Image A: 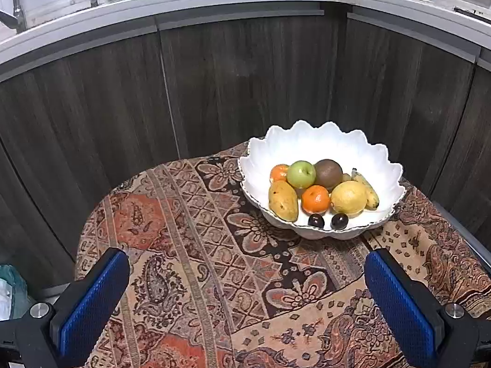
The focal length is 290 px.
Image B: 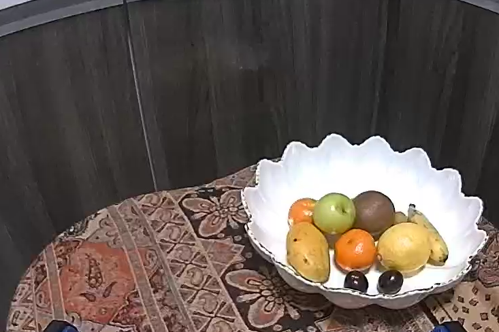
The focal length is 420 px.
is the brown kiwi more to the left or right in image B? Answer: right
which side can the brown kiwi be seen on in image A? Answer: right
